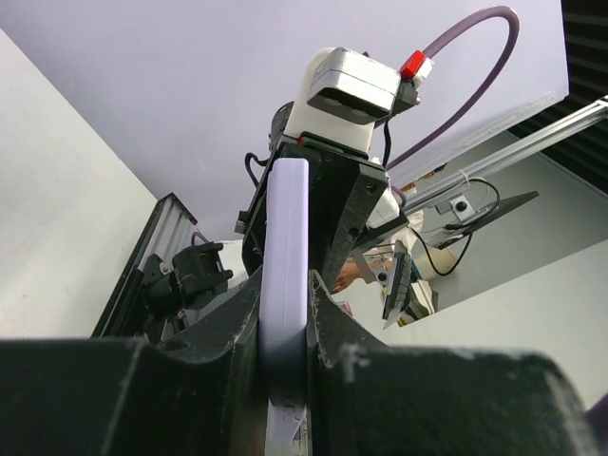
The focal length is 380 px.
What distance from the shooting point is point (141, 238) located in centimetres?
66.8

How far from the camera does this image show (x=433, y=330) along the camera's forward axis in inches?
103.39

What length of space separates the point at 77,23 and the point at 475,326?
2644mm

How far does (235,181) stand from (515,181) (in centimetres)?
307.9

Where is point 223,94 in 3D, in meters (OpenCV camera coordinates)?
(-0.154, -0.270, 0.731)

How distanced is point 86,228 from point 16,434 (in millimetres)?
608

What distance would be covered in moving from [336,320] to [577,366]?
2691 millimetres

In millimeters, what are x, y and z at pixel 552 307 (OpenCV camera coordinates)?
(1620, 486, 2390)

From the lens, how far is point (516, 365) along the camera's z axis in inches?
1.30

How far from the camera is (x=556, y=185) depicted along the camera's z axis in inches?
117.40

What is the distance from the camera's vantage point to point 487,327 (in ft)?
8.137

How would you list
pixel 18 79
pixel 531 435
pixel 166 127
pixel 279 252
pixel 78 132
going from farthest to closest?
pixel 166 127
pixel 78 132
pixel 18 79
pixel 279 252
pixel 531 435

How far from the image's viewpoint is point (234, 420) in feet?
0.214

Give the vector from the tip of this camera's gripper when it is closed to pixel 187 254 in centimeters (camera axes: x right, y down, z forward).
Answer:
(-16.4, 1.5, 40.3)

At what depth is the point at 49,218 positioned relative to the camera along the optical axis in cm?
50.3

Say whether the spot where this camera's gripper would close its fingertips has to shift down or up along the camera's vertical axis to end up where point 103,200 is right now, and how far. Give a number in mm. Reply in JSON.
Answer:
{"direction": "up", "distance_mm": 69}

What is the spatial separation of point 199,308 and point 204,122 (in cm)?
38.7

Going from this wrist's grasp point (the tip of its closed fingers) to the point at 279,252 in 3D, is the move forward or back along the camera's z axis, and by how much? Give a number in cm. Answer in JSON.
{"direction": "back", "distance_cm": 4.3}

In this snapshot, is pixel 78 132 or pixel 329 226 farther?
pixel 78 132

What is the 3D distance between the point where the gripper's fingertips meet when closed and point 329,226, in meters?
0.109

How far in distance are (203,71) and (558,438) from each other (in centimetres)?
77.1

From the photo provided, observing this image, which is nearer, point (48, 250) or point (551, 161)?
point (48, 250)

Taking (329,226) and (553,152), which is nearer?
(329,226)

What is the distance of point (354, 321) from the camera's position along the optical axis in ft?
0.303

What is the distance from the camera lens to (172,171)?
803mm

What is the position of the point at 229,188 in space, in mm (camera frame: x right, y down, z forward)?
(-165, -100, 853)

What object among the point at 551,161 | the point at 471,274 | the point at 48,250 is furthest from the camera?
the point at 551,161
